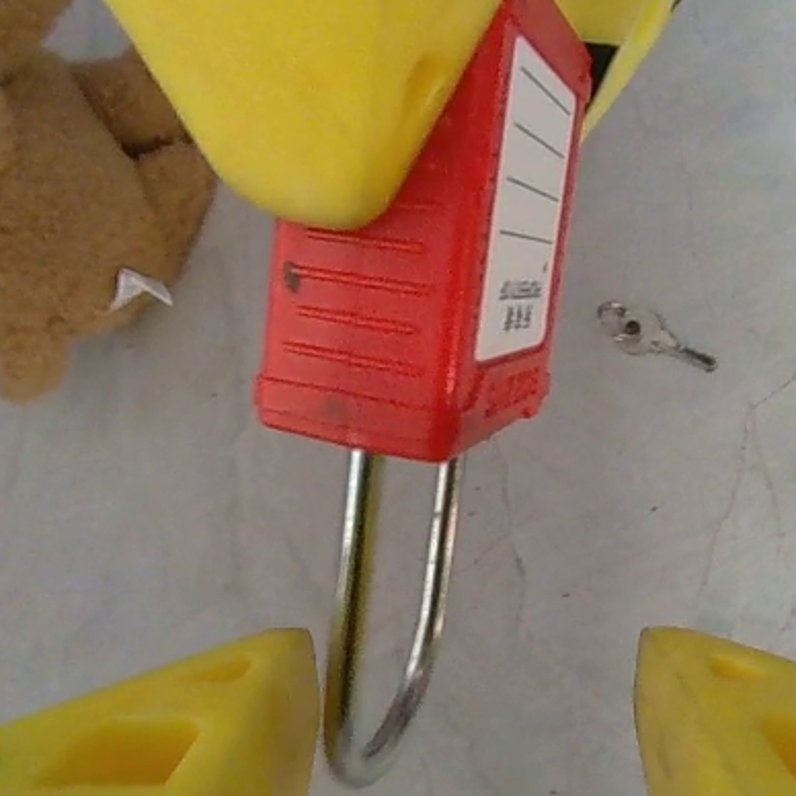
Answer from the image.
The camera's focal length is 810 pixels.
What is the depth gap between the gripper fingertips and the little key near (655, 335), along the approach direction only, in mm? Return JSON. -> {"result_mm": 170}
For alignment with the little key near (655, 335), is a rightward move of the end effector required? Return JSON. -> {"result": true}
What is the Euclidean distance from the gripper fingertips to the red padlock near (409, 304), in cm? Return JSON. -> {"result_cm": 4.7}
